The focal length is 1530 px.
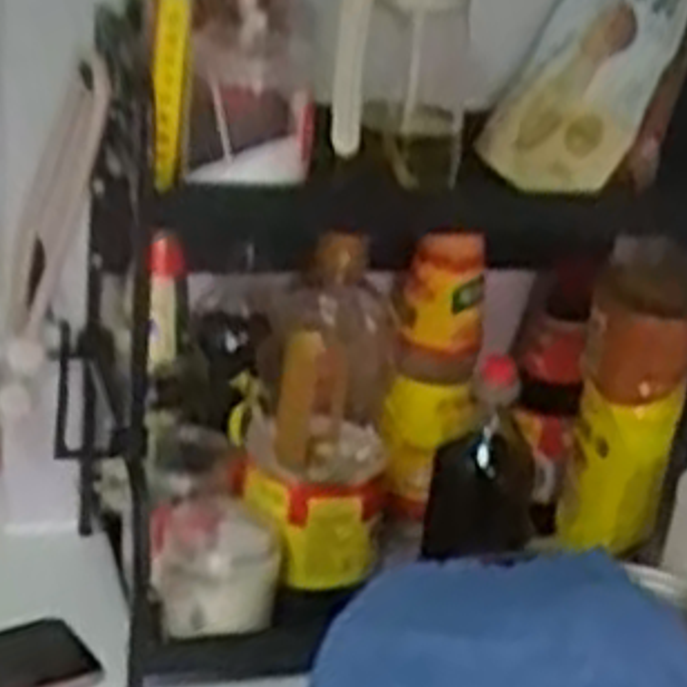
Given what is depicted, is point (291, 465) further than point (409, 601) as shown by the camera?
Yes

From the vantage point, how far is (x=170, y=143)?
36.90 inches

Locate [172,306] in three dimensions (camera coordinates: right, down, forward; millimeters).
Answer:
(-113, -24, 1027)

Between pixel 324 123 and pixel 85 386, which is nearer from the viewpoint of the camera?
pixel 324 123

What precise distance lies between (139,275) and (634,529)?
380 millimetres

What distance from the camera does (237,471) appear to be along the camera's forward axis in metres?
1.055

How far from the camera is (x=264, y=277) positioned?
107.3 cm

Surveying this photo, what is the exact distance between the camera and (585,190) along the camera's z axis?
0.997 metres

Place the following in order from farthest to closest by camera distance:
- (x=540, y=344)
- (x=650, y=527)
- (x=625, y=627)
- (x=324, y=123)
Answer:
(x=540, y=344) > (x=650, y=527) > (x=324, y=123) > (x=625, y=627)

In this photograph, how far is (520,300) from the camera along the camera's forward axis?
44.71 inches

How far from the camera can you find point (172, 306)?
1.027 metres

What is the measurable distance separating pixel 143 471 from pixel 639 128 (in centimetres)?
39.0

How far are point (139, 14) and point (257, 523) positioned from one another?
12.84 inches

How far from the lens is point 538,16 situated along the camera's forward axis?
1076mm

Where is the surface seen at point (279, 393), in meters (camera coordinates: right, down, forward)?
(-0.042, 0.033, 1.019)

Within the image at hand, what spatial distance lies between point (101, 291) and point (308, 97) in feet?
0.808

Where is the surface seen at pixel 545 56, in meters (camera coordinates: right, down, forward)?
(0.144, -0.203, 1.109)

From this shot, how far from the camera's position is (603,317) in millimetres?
1021

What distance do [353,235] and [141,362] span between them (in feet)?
0.556

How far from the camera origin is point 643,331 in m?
0.995

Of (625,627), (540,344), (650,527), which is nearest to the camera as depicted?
(625,627)

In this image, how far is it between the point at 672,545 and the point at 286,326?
0.978 feet
